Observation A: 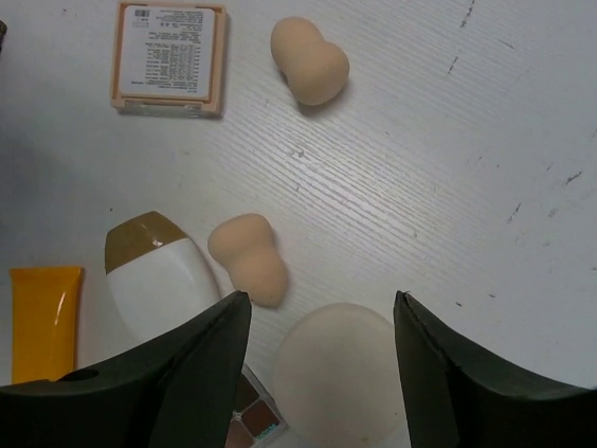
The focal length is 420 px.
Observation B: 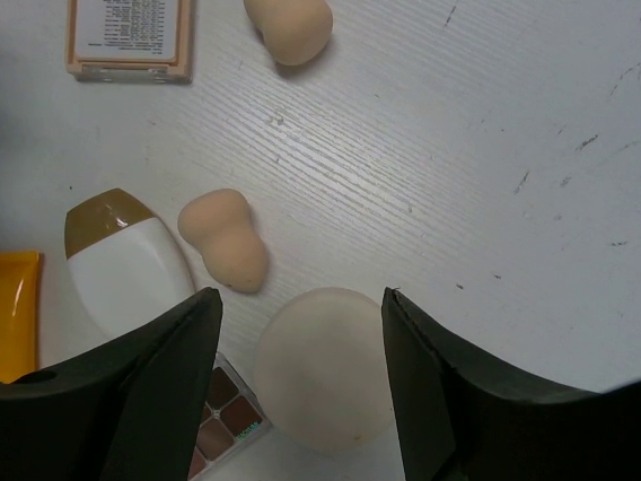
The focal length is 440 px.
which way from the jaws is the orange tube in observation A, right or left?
Left.

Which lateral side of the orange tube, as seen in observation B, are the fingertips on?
Right.

